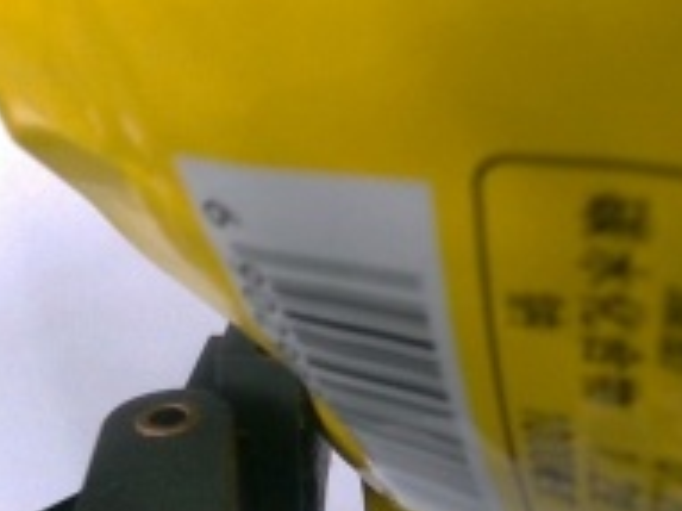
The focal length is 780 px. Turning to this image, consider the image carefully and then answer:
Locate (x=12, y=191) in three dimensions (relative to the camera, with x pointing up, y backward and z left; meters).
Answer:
(0.021, -0.258, 0.105)

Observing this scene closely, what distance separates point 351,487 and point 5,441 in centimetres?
9.3

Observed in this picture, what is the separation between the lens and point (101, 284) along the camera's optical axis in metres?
0.23

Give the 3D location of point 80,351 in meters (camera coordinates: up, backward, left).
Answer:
(-0.026, -0.214, 0.070)

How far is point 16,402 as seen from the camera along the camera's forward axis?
0.688 feet

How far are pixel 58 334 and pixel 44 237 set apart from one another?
0.04 meters

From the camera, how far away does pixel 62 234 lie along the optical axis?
0.24 metres

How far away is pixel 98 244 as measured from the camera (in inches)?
9.26

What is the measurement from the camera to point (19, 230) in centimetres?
24.7

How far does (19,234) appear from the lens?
246 mm

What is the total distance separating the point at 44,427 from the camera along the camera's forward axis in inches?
7.99

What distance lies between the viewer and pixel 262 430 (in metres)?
0.09

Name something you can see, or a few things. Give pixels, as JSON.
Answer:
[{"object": "barcode", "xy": [358, 323]}]
